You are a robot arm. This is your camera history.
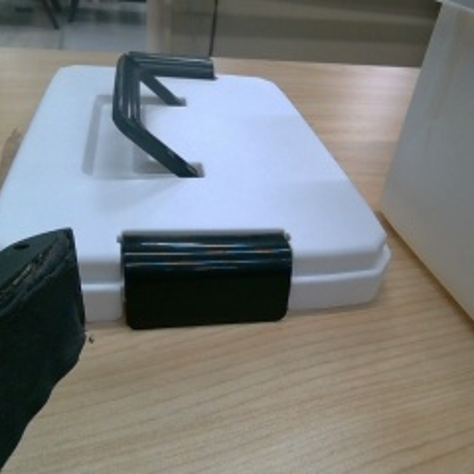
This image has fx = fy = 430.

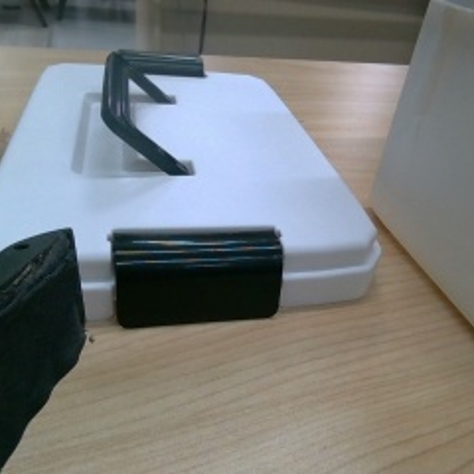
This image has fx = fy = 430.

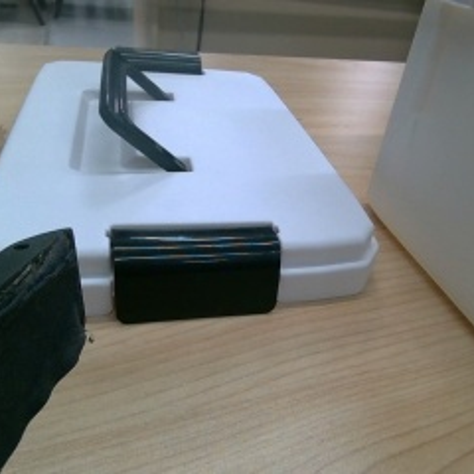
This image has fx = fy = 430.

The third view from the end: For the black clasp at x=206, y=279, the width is 3.8cm.
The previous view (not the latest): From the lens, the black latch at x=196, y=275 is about 16.7cm away.
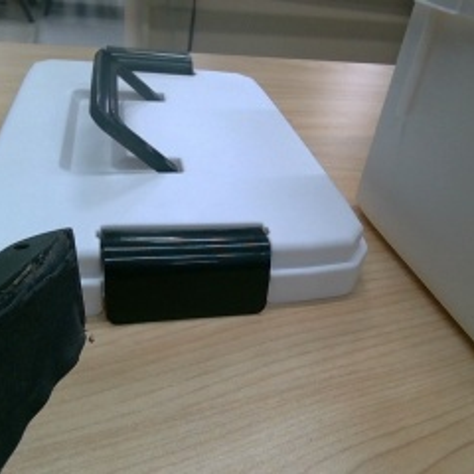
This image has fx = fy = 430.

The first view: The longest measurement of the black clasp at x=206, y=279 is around 6.5cm.
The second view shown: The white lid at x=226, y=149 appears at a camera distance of 24.2cm.
